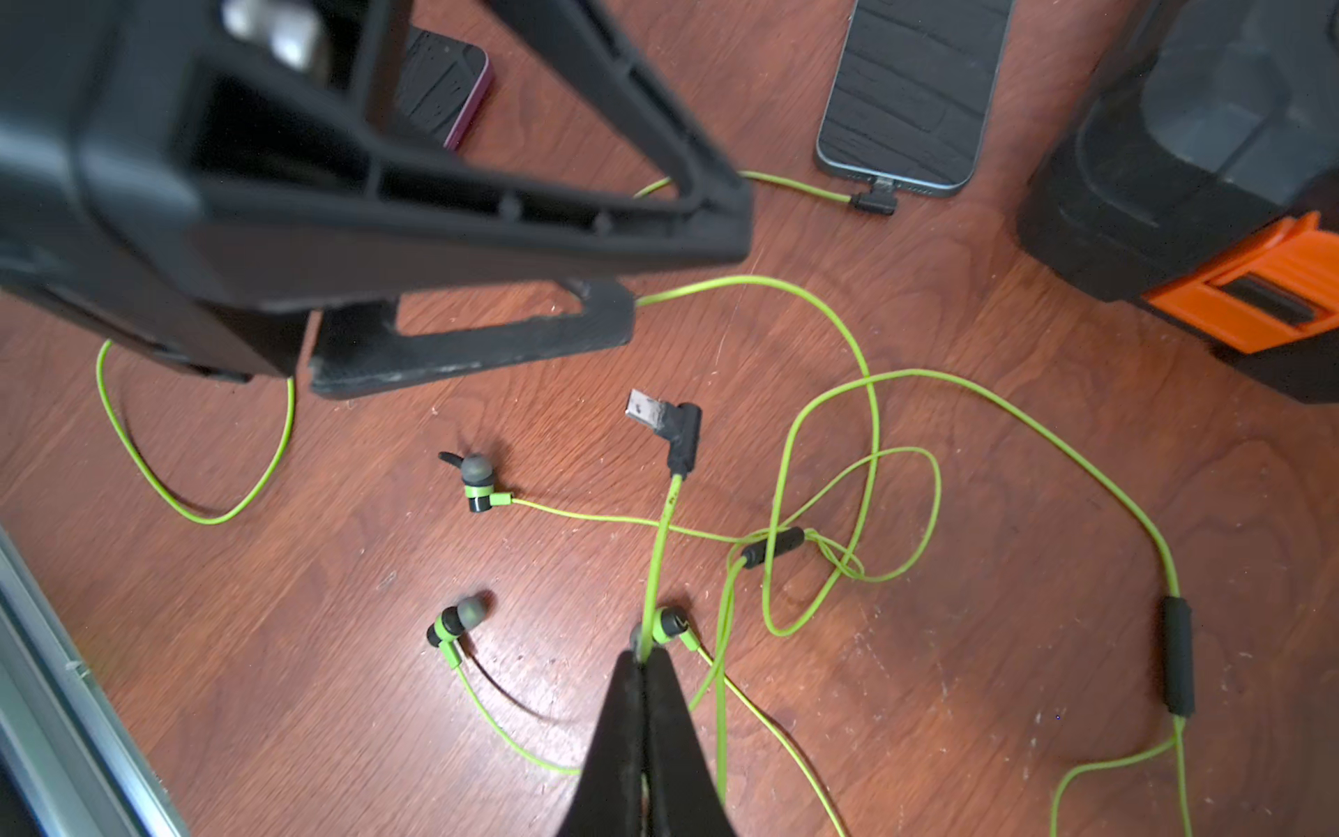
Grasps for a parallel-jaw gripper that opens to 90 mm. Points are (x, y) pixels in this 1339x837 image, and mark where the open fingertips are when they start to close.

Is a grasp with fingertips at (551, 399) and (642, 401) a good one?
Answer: No

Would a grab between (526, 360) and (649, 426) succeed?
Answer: No

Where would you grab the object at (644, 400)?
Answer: [[633, 478], [727, 495]]

